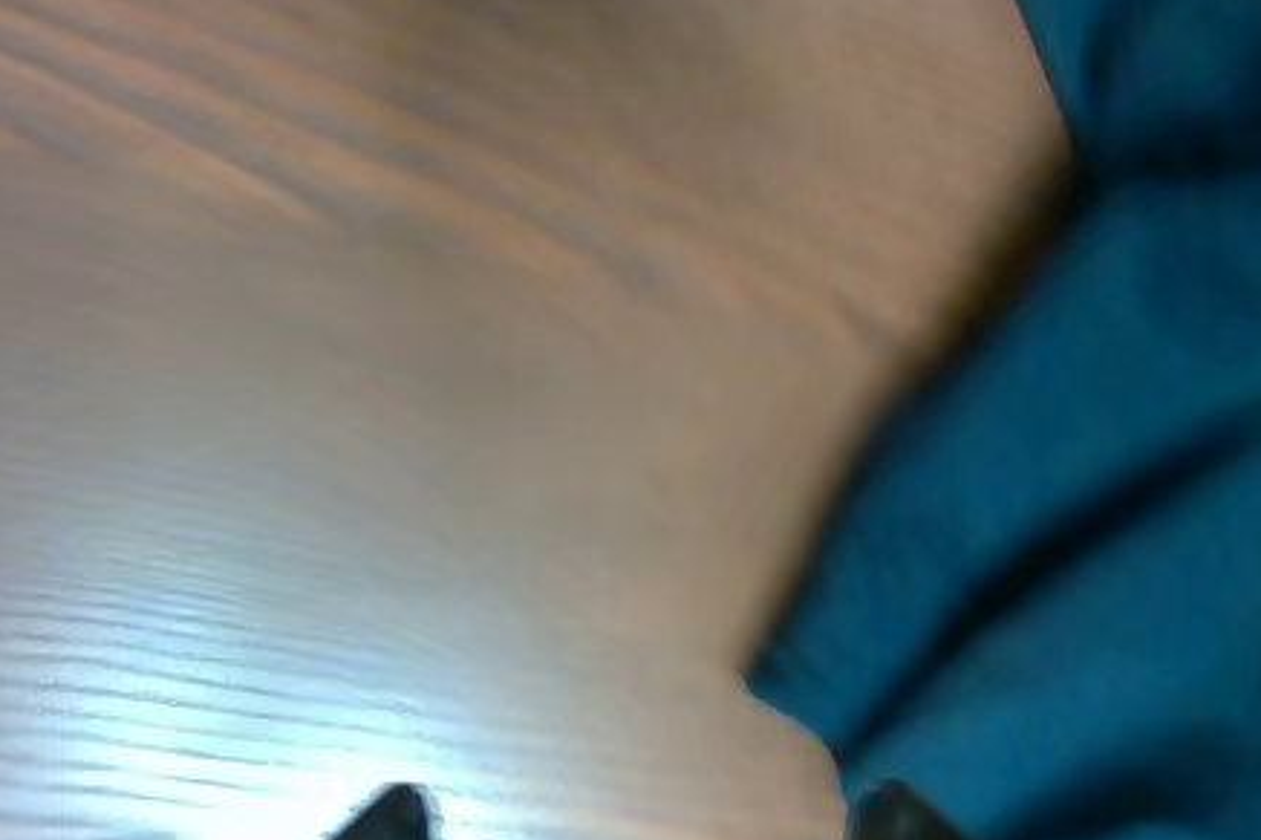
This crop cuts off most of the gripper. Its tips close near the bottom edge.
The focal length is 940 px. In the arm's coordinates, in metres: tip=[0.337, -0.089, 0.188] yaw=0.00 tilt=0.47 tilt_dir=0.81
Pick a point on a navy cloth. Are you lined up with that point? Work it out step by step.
Navy cloth: at (1172, 624)
Going straight down, the gripper lands at: (420, 532)
Gap right in the image ≈ 0.266 m
Gap up in the image ≈ -0.040 m
Image right, in the arm's axes = (cos(yaw), sin(yaw)) = (cos(0.00), sin(0.00)) = (1.000, 0.000)
Image up, in the arm's axes = (-sin(yaw), cos(yaw)) = (0.000, 1.000)
Move = gap right × image right + gap up × image up = 0.266 × (1.000, 0.000) + (-0.040) × (0.000, 1.000) = (0.266, -0.040) m
Goal = tip + move = (0.337, -0.089) + (0.266, -0.040) = (0.603, -0.129) m
Distance to move = √(0.266² + (-0.040)²) = 0.269 m
Lined up (within 0.02 m)? 0.269 ≥ 0.02, so no
